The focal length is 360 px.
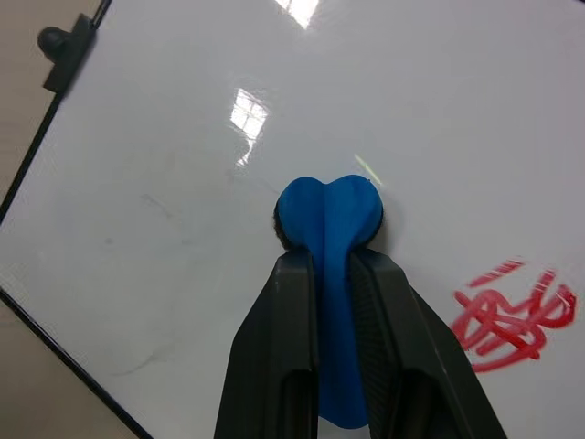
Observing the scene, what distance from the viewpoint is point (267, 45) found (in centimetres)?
12.0

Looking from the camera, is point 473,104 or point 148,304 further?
point 148,304

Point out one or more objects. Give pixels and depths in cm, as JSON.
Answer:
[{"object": "drawings", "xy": [512, 315], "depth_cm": 10.3}, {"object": "eraser", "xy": [329, 220], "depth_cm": 10.0}]

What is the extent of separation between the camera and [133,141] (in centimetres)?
13.3

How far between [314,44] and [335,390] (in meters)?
0.10

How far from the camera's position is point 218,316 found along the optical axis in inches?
4.96

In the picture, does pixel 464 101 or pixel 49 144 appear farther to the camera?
pixel 49 144

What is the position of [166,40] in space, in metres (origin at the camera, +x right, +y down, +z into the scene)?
(-0.043, -0.064, 0.128)

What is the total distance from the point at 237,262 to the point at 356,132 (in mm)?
59

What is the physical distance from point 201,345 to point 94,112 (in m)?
0.10

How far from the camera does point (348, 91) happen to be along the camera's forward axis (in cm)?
11.4

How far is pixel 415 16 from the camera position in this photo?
10.8cm

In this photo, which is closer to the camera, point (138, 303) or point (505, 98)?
point (505, 98)

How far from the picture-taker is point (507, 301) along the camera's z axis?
0.338 feet

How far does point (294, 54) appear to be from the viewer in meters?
0.12

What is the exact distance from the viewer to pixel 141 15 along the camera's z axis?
13.0 centimetres

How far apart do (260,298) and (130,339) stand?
0.09 metres

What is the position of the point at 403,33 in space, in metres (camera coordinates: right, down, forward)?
(0.035, -0.057, 0.109)
